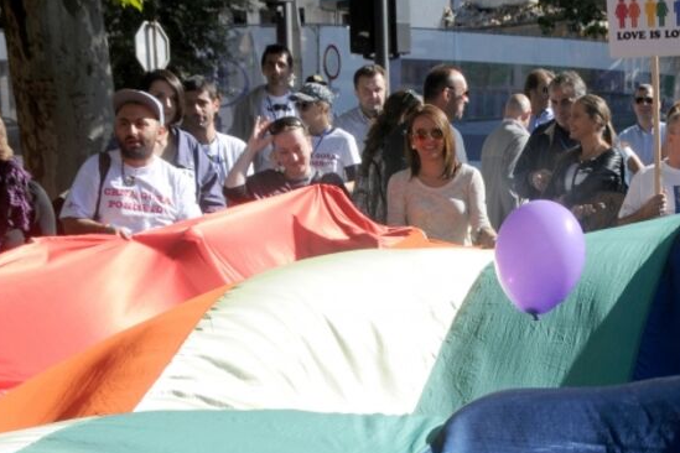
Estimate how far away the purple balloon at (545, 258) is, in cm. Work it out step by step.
Opposite edges: (538, 199), (538, 317)
Actual size: about 38.5 cm
Size in the image = 317 - 199 = 118 px
Focal length: about 1490 px
Depth = focal length * actual size / size in the image = 1490 * 38.5 / 118 = 486.1 cm
